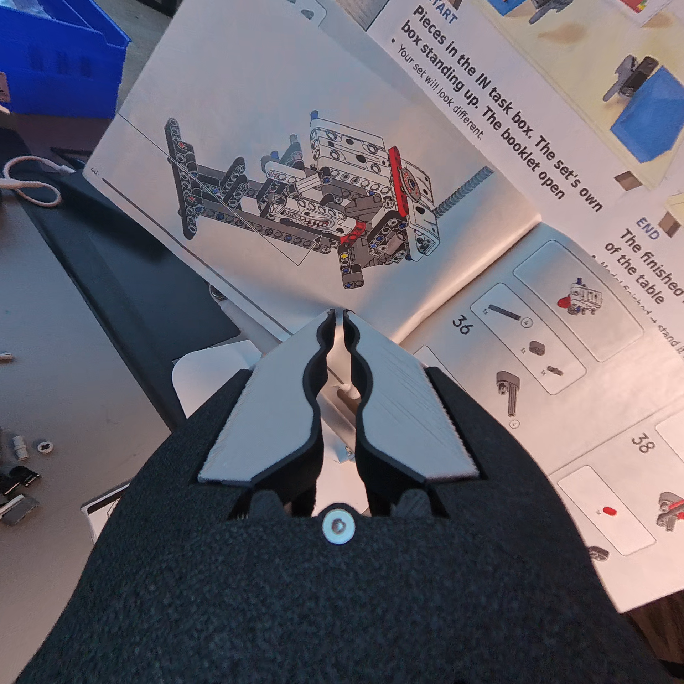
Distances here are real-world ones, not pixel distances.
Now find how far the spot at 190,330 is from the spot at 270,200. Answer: about 21.7 cm
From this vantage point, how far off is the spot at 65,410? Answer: about 22.1 cm
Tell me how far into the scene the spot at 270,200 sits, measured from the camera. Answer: about 14.3 cm
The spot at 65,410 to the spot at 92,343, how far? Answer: about 6.1 cm
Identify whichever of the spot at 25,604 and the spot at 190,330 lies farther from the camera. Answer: the spot at 190,330
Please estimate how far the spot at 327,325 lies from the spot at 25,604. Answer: about 24.4 cm
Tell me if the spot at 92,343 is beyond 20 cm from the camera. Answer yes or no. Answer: yes
